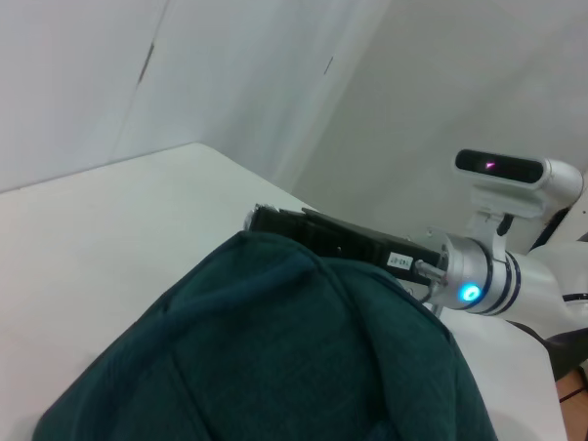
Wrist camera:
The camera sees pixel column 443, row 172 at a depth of 1.6 meters.
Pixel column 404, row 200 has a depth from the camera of 1.6 meters.
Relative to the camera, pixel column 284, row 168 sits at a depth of 1.5 meters.
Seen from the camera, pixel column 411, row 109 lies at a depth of 1.6 meters.
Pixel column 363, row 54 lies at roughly 1.6 meters from the camera.
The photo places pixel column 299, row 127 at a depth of 1.4 meters.
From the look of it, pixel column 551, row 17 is 1.4 meters from the camera.
